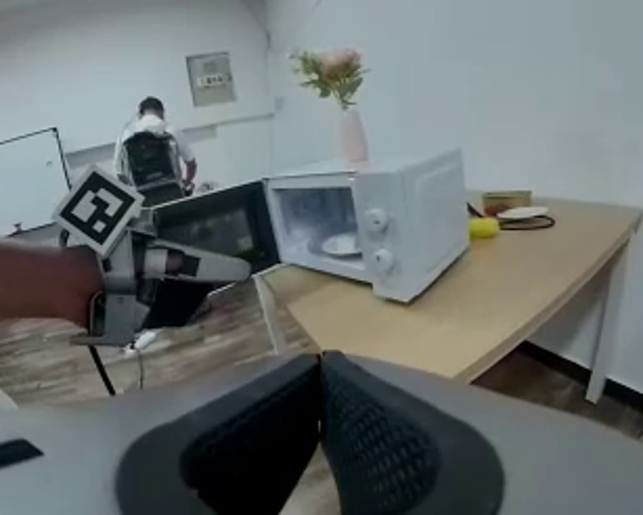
please estimate depth for the microwave @ (384, 216)
It may not be in the frame, in which case answer "missing".
Answer:
About 51.5 centimetres
Need depth of the surface at (413, 285) from the camera.
Answer:
About 56.2 centimetres
Say which is more distant from the camera: the surface at (325, 36) or the surface at (522, 143).
Answer:
The surface at (325, 36)
